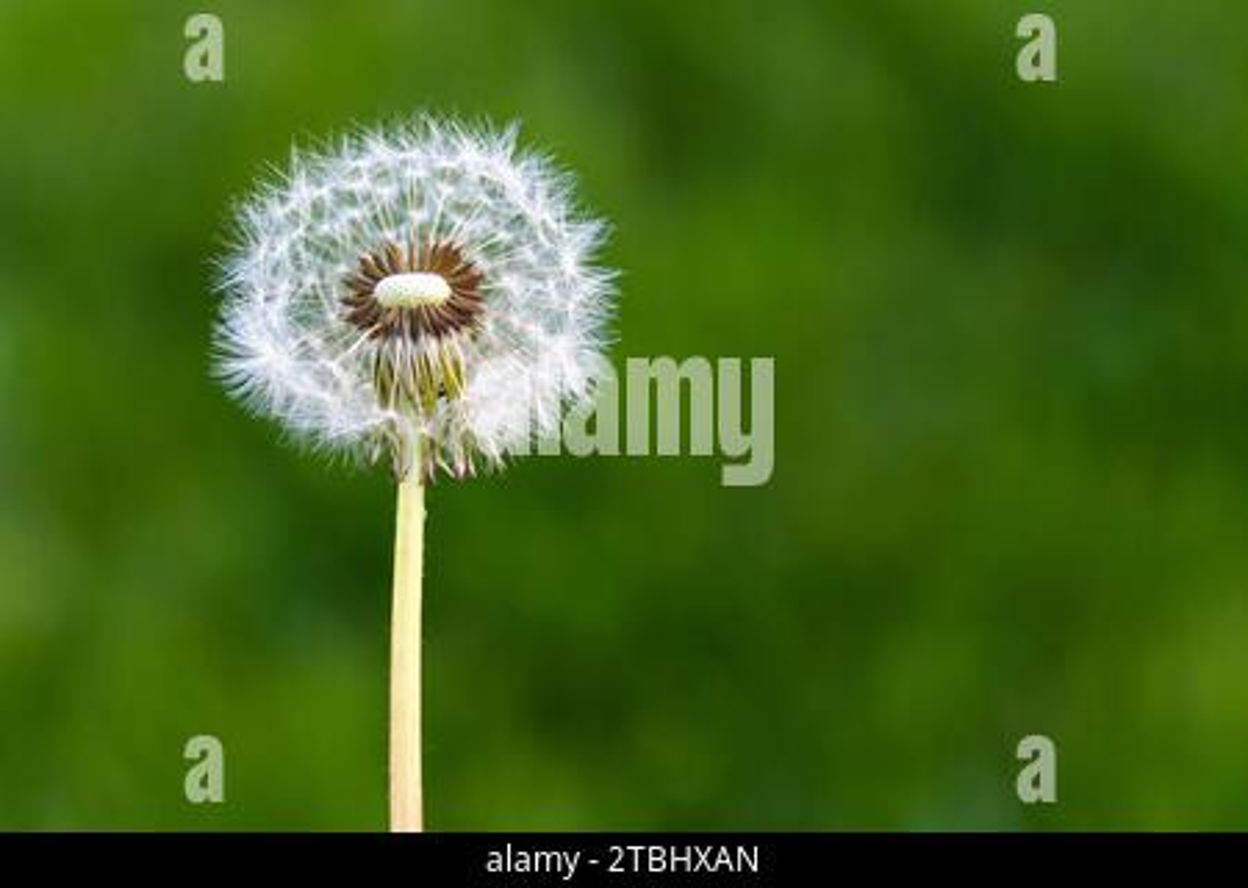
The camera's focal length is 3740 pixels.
sensor-to-brown center of seed head distance	46.0cm
straight-line distance the brown center of seed head at column 417, row 323 to the slender flower stem at column 406, row 659	6.4cm
estimated depth of the slender flower stem	40.8cm
the point at column 467, row 148 ↔ the point at column 323, row 217 distance	2.6cm
d(the point at column 414, row 295, the point at column 370, row 187)	6.1cm
camera-to-point at column 467, row 148 distance	53.2cm
the point at column 323, row 217 distance from viewpoint	51.9cm
camera range to the point at column 414, row 295	45.5cm
